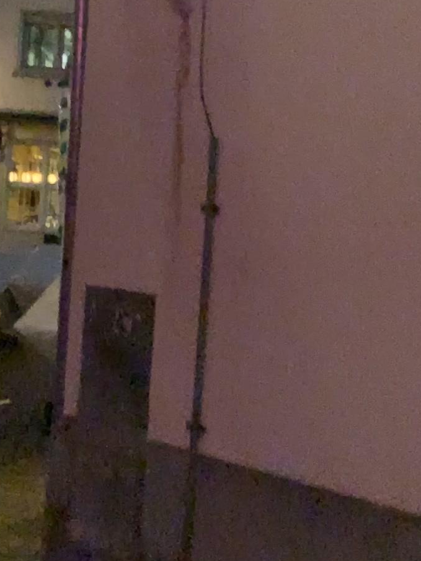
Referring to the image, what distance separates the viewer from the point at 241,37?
2.60 m

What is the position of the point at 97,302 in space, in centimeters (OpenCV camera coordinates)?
(-34, 6, 300)

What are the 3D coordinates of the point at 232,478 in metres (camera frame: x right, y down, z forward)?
(0.06, 0.51, 2.65)

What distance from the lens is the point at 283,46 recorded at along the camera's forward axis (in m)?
2.51

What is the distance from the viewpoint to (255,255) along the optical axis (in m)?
2.60

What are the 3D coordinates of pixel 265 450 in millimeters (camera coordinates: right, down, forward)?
(141, 433, 2589)

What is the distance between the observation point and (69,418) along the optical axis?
3.07 metres

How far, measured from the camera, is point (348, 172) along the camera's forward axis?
94.3 inches

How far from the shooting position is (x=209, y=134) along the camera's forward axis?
2.69 meters

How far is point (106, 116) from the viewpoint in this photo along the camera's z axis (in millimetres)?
2944

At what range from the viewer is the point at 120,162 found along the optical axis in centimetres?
292

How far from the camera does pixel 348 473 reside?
2.42 meters
